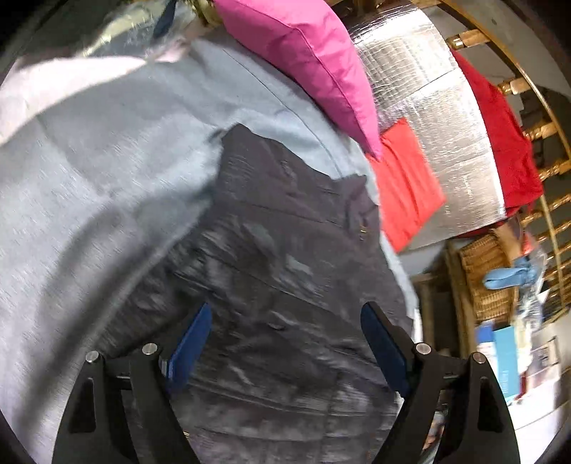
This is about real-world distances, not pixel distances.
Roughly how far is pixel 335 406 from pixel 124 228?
0.271 meters

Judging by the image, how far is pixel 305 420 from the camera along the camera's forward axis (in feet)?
0.538

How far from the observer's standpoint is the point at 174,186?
17.3 cm

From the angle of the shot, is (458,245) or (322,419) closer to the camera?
(322,419)

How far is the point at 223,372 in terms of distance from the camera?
0.143 metres

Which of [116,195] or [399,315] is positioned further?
[399,315]

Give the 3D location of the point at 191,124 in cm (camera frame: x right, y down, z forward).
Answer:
(-11.2, -14.3, 21.5)

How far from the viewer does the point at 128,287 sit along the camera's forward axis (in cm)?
12.7

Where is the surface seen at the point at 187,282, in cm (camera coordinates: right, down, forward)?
(-6.9, 2.6, 14.3)

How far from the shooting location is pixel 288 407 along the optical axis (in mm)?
161

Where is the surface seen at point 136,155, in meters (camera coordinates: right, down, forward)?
(-0.137, -0.083, 0.157)

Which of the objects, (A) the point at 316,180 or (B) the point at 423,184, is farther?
(B) the point at 423,184

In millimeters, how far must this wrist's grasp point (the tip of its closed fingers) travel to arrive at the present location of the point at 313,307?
76

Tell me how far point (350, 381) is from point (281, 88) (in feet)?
1.460

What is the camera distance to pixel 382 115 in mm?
664

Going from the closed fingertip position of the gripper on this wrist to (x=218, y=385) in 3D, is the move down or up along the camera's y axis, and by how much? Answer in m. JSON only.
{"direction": "down", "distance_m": 0.070}

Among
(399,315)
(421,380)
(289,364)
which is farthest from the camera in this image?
(399,315)

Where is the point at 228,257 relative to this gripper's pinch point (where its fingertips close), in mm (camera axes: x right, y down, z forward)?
(-42, -25, 30)

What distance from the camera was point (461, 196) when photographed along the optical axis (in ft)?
2.281

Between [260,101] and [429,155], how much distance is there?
72.2 centimetres

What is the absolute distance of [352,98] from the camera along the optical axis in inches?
10.56

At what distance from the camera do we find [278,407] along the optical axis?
155mm

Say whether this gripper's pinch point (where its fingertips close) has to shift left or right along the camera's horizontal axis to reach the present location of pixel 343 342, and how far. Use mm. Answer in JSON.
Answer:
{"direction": "right", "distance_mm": 63}

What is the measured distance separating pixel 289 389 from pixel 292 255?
12.7 centimetres

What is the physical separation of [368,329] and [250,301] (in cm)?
9.6

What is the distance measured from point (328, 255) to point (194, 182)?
15.9 centimetres

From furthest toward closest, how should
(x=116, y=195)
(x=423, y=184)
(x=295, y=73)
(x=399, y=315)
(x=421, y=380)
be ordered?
(x=423, y=184)
(x=399, y=315)
(x=295, y=73)
(x=116, y=195)
(x=421, y=380)
